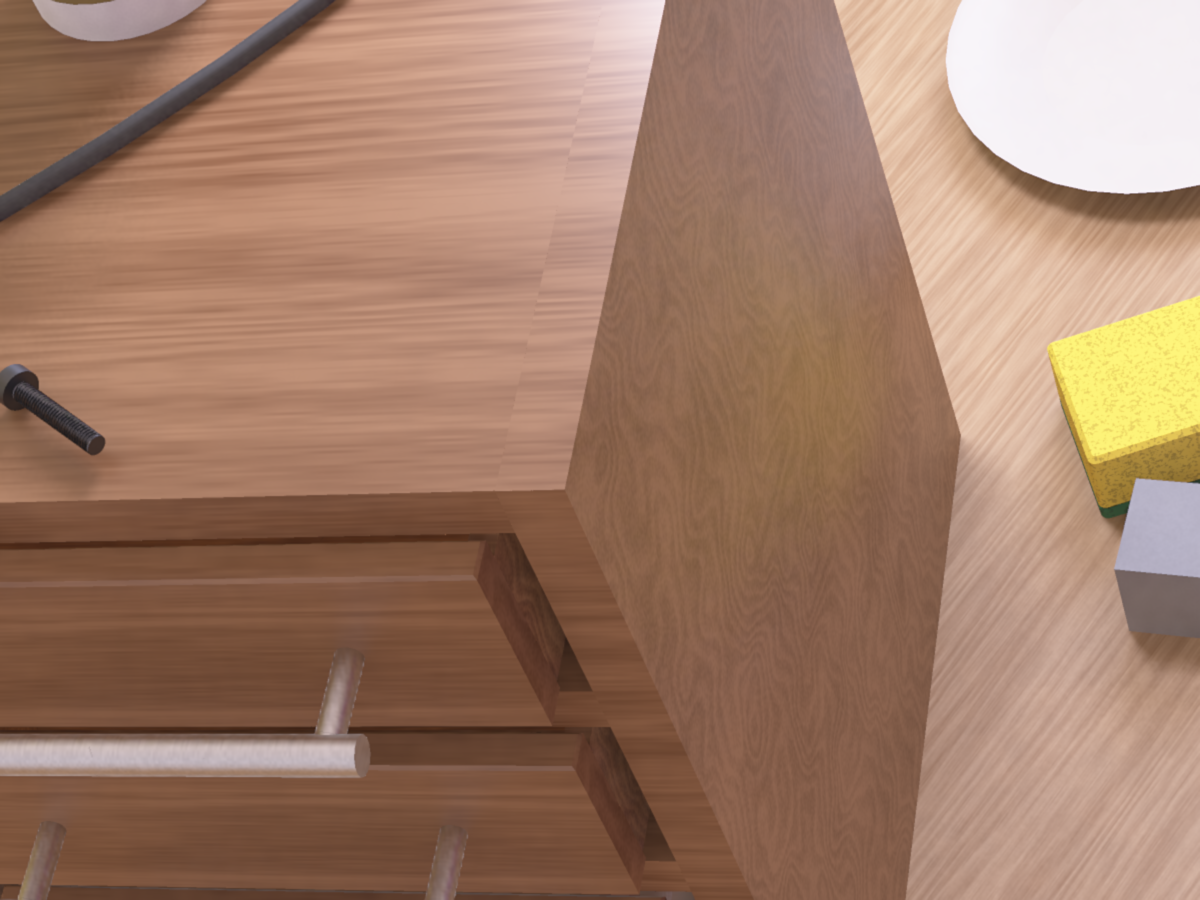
From where the picture was taken, the bolt at <45, 408> is about 81.5cm away.
Of the pair the point at <33, 418> and the point at <851, 122>, the one farther out is the point at <851, 122>.
The segment joining the point at <33, 418> and the point at <851, 122> has a length of 34.7cm.
